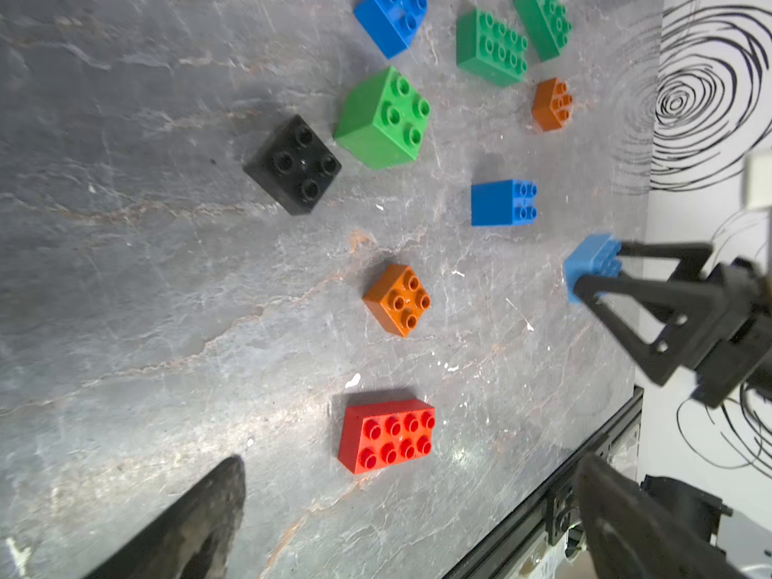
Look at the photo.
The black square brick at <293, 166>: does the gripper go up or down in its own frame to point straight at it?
In the tool frame, the vertical direction toward the black square brick at <293, 166> is up.
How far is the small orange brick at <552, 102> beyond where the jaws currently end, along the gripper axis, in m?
The small orange brick at <552, 102> is 0.298 metres ahead.
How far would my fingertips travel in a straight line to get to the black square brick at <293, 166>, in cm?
Close to 12.6 centimetres.
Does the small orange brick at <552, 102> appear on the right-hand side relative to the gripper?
yes
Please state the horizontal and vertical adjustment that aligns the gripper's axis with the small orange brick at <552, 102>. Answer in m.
The sideways and vertical offset from the gripper's axis to the small orange brick at <552, 102> is 0.138 metres right and 0.079 metres up.
